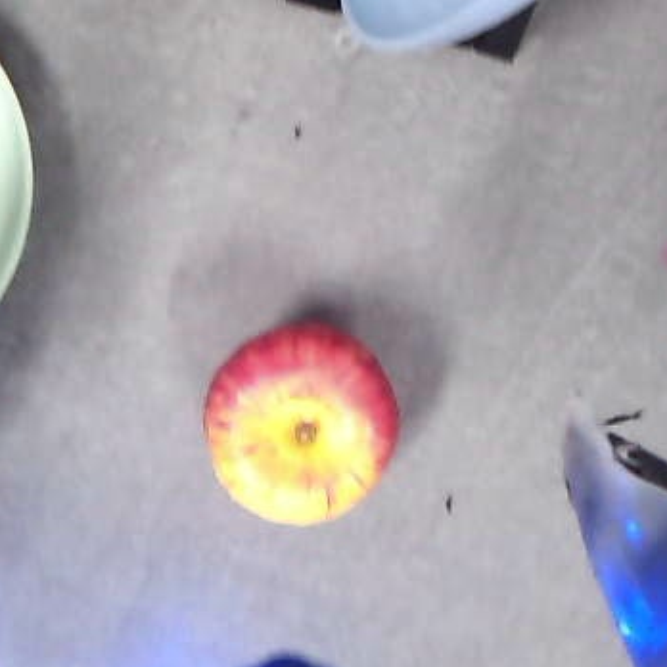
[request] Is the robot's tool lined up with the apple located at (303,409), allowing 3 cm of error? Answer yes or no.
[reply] No.
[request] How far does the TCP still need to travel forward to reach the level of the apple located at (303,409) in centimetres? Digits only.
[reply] 14.3
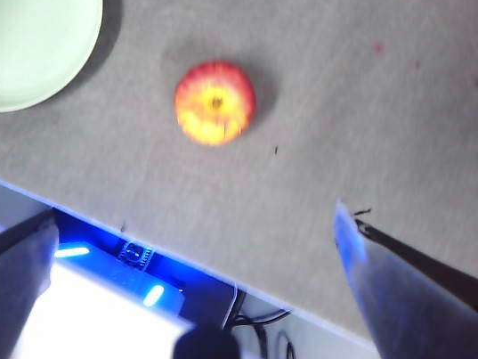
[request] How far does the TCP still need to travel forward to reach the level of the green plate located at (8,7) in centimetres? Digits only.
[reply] 32.6
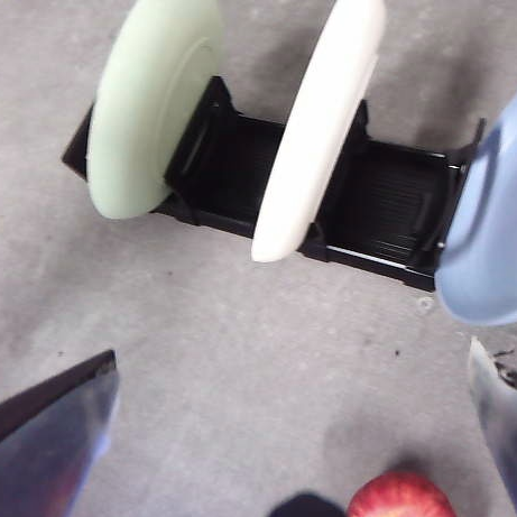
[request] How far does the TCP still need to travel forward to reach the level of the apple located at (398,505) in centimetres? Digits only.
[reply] 11.0
